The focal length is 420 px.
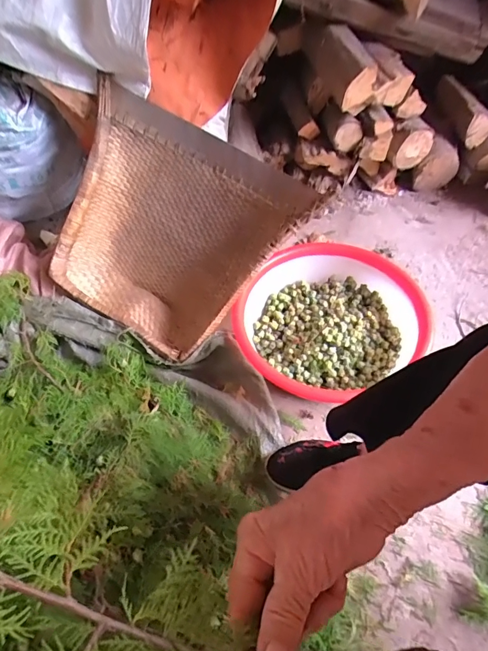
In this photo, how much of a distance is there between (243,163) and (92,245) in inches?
14.70

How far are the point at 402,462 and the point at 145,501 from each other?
49.9 centimetres

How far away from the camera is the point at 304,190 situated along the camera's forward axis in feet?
2.338

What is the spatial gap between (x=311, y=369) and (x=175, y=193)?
1.499 ft

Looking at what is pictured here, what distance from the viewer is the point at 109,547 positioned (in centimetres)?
58.0

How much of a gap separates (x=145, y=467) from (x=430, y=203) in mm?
953

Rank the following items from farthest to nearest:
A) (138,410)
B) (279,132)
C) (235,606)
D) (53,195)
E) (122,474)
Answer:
(279,132) → (53,195) → (138,410) → (122,474) → (235,606)

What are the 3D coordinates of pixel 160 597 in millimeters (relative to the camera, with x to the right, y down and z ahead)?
(-48, 157, 240)

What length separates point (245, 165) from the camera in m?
0.794

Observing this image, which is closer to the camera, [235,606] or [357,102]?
[235,606]

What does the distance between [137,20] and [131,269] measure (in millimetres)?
460

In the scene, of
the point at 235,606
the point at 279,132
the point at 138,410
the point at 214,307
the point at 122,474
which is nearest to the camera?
the point at 235,606

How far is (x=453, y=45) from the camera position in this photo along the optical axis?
1.044 metres

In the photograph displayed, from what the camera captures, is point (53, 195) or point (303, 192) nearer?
point (303, 192)

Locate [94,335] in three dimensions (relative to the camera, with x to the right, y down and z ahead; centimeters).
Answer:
(-30.1, 2.1, 83.5)

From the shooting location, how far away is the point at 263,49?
1026 mm

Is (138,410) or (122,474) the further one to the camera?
(138,410)

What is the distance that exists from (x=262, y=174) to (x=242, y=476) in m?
0.541

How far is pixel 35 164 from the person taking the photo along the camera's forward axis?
0.917 metres

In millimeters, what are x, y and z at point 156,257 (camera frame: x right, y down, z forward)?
(-193, -150, 919)

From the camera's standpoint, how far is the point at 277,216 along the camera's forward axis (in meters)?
0.763

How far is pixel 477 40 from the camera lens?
3.522 feet

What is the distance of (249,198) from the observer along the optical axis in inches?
31.72
